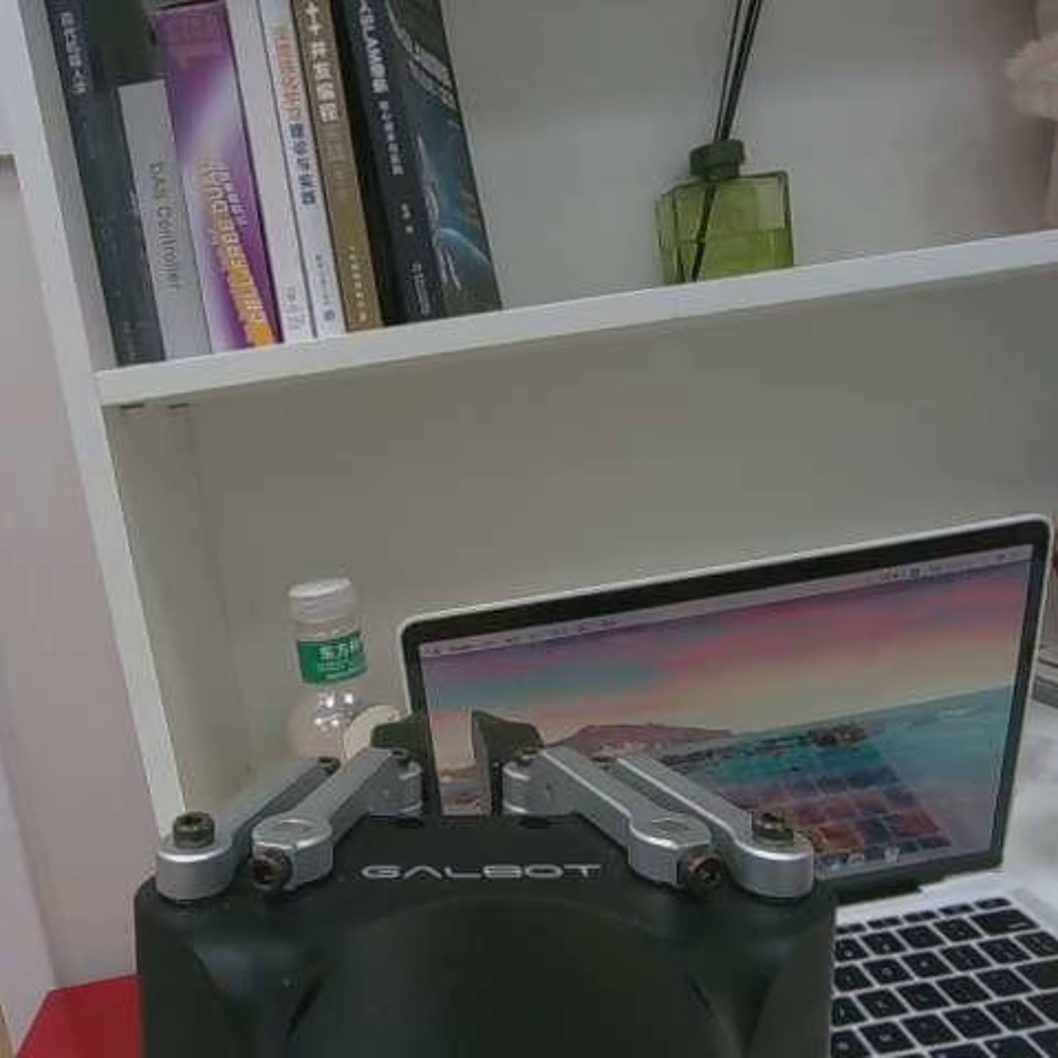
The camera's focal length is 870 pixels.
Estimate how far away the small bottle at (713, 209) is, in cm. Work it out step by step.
Actual size: about 9.8 cm
Opposite edges: (657, 217), (789, 200)
Apparent size = sqrt((789 - 657)^2 + (217 - 200)^2) = 133 px
Depth = focal length * actual size / apparent size = 870 * 9.8 / 133 = 64.1 cm
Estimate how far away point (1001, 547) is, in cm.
39.3
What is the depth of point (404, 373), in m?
0.705
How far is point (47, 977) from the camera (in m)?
0.768
